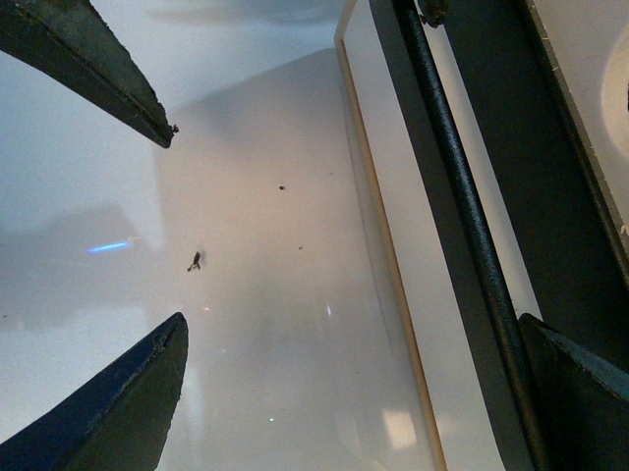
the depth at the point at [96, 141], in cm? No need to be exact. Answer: Maybe 25 centimetres.
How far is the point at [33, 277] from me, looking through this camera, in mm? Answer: Depth: 224 millimetres.
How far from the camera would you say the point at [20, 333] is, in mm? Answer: I'd say 216 millimetres.
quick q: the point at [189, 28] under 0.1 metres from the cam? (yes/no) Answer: No.
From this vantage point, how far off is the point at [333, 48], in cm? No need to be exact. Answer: 30 centimetres or so.
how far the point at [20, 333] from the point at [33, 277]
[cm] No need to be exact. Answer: Close to 3 centimetres.
